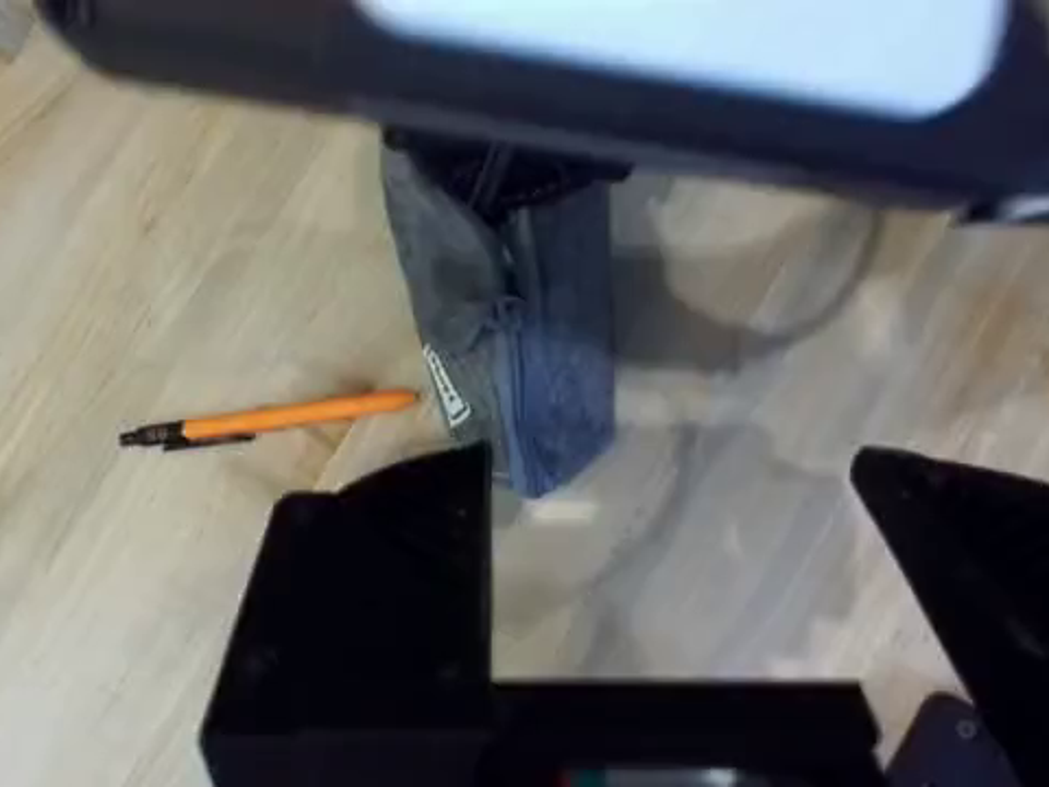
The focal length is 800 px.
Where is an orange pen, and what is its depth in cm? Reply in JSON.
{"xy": [217, 429], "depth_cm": 38.3}
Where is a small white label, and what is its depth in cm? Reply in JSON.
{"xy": [453, 405], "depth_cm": 34.7}
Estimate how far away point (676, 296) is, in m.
0.384
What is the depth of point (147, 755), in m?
0.375
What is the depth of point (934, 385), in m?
0.371
